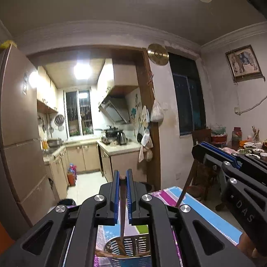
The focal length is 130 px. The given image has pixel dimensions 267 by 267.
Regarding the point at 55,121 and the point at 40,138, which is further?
the point at 55,121

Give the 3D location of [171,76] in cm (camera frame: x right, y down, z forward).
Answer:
(55.3, -81.6, 162.5)

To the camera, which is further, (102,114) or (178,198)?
(102,114)

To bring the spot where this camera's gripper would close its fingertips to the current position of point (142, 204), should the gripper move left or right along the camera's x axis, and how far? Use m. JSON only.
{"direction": "right", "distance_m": 0.019}

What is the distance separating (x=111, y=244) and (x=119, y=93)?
2141 mm

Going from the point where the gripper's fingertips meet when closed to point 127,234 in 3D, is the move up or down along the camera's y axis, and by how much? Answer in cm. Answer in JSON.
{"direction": "down", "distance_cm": 34.8}

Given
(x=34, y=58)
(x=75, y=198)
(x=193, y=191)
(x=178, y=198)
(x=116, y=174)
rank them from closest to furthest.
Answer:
(x=116, y=174)
(x=178, y=198)
(x=34, y=58)
(x=193, y=191)
(x=75, y=198)

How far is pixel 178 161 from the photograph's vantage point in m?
1.71

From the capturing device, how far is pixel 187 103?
1.87 metres

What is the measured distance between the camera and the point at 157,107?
1479mm

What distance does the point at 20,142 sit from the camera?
59.9cm

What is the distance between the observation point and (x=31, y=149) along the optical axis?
0.76 m

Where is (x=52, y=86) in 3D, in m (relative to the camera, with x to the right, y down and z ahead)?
(-1.816, -1.100, 2.321)

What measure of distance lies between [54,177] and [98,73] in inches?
92.15

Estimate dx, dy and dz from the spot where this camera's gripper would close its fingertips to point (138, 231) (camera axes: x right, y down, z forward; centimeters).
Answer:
(4.0, 34.3, 26.4)

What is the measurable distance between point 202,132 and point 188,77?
0.97 meters

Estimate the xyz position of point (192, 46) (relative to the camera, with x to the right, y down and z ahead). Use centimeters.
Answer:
(116.1, -165.5, 178.0)

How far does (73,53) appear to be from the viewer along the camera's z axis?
3.913 ft

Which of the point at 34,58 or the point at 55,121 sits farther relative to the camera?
the point at 55,121

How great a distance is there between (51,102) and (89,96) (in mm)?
1315

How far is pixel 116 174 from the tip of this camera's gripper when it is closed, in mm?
19

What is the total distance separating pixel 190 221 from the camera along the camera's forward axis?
0.171 ft

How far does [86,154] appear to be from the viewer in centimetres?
286.5

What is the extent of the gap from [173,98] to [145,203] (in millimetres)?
1739

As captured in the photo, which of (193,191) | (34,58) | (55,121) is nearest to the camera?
(34,58)

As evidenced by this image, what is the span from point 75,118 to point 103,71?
1689 millimetres

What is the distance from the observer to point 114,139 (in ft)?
7.13
